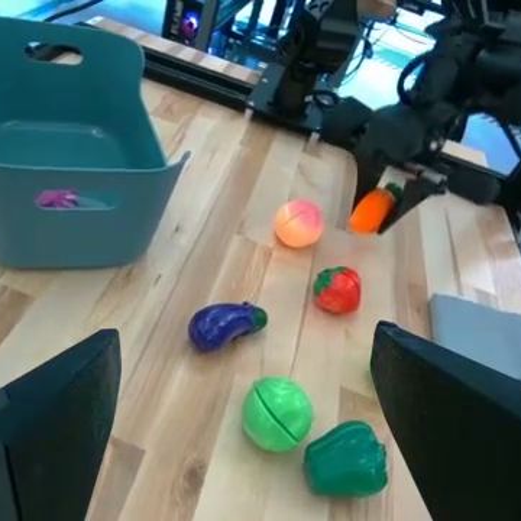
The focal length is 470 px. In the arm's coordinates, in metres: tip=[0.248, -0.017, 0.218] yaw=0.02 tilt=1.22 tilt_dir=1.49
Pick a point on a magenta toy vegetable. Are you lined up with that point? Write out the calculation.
Magenta toy vegetable: at (226, 320)
Spot straight below the gripper: below the image
Error right in the image ≈ 0.063 m
Error up in the image ≈ 0.189 m
Image right, in the arm's axes = (cos(yaw), sin(yaw)) = (cos(0.02), sin(0.02)) = (1.000, 0.020)
Image up, in the arm's axes = (-sin(yaw), cos(yaw)) = (-0.020, 1.000)
Move = error right · image right + error up · image up = 0.063 · (1.000, 0.020) + 0.189 · (-0.020, 1.000) = (0.059, 0.190) m
Goal = tip + move = (0.248, -0.017) + (0.059, 0.190) = (0.307, 0.173) m
Distance to move = √(0.059² + 0.190²) = 0.199 m
Lined up (within 0.02 m)? 0.199 ≥ 0.02, so no
